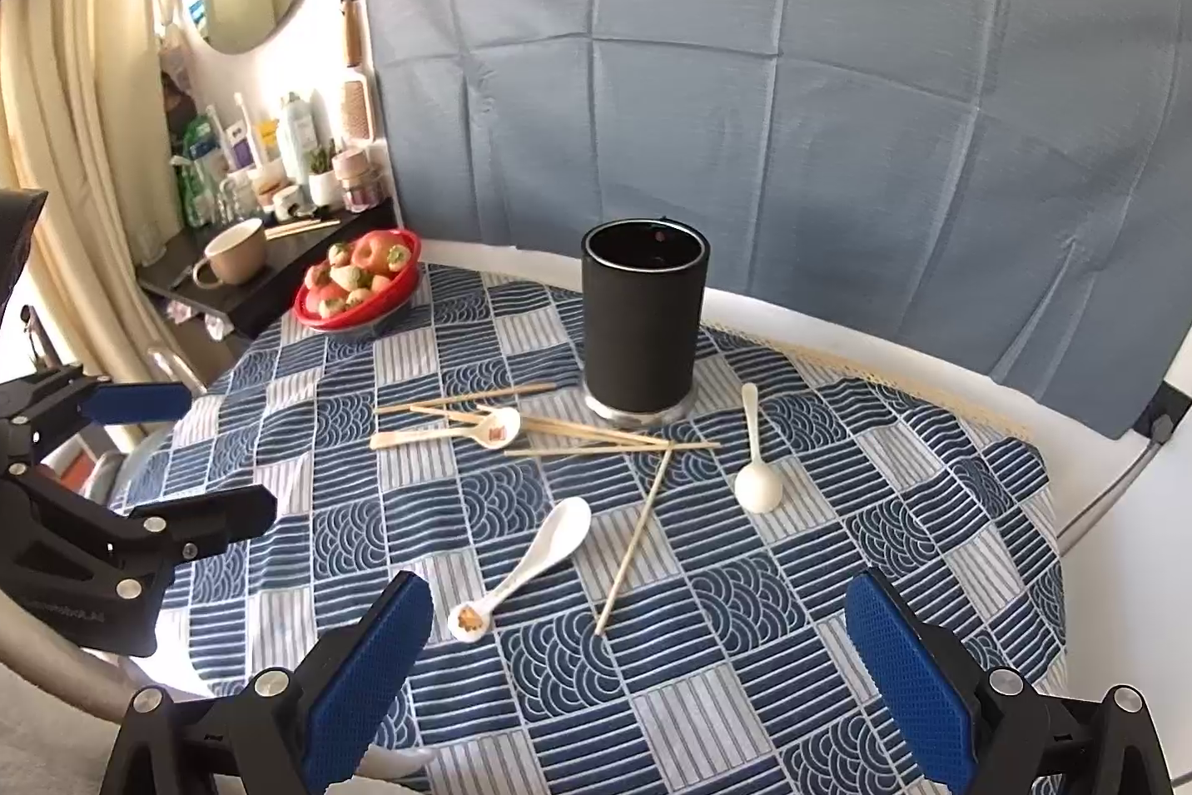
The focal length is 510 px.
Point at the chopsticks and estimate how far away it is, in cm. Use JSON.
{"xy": [550, 426], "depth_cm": 47.9}
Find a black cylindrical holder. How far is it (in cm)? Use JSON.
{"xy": [644, 324], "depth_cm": 40.7}
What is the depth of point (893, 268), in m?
0.512
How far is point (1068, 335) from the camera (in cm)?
44.3
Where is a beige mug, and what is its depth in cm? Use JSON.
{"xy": [232, 253], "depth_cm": 52.9}
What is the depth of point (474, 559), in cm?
38.2
